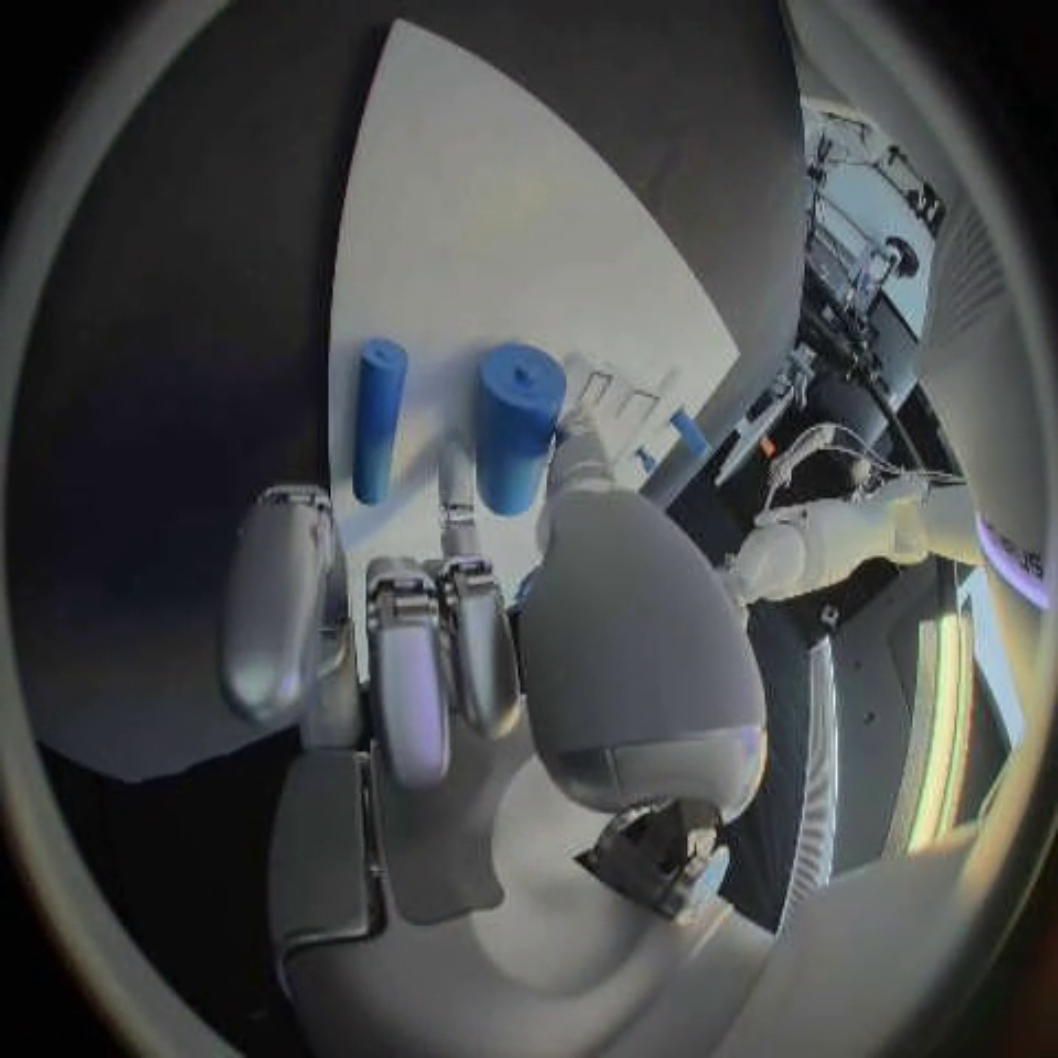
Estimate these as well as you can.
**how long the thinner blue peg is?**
The length of the thinner blue peg is about 4.7 centimetres.

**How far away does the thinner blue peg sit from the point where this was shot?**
The distance between the lens and the thinner blue peg is 8.2 centimetres.

